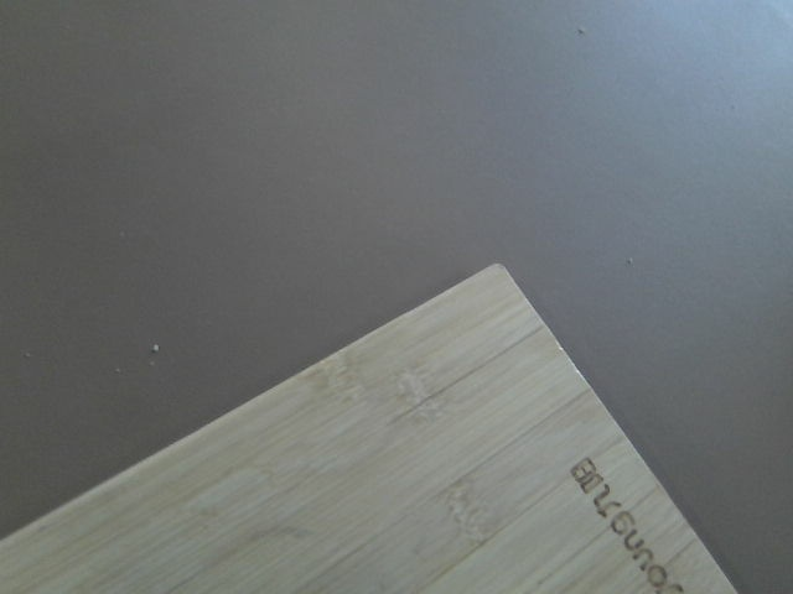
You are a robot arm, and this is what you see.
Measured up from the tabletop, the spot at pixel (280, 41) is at 0 mm.
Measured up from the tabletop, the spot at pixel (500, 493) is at 20 mm.
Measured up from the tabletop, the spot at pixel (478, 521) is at 20 mm.
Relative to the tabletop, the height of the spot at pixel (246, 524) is 18 mm.
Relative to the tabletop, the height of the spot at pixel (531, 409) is 16 mm.
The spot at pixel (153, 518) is 16 mm above the tabletop.
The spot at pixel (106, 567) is 16 mm above the tabletop.
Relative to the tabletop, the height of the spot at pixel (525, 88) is 0 mm.
